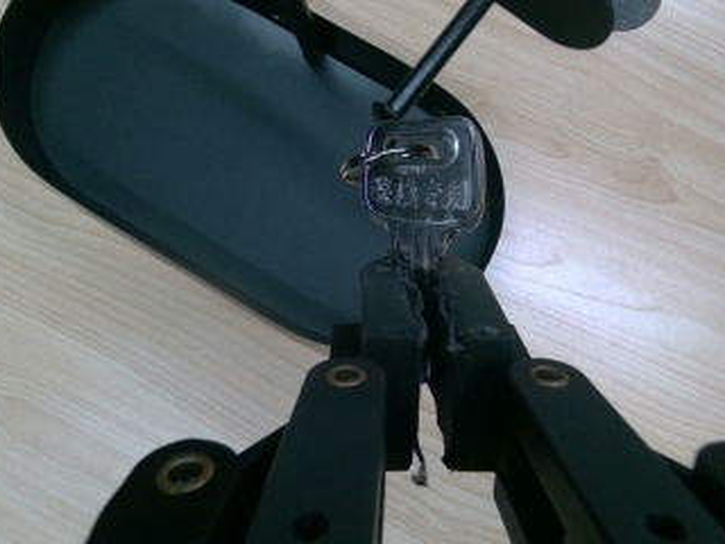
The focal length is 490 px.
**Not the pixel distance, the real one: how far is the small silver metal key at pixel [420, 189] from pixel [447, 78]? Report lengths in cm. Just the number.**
21.3

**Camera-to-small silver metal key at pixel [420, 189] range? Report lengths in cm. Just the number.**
10.1

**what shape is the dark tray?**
It's an elongated oval with rounded ends and a raised rim.

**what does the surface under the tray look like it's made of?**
Light wood or wood-look laminate

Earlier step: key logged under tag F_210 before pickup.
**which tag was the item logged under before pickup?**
F_210

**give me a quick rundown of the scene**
The gripper is holding a key with a small ring through its head. Behind it is a dark tray with a black rod above it, all over a light wood-grain surface.

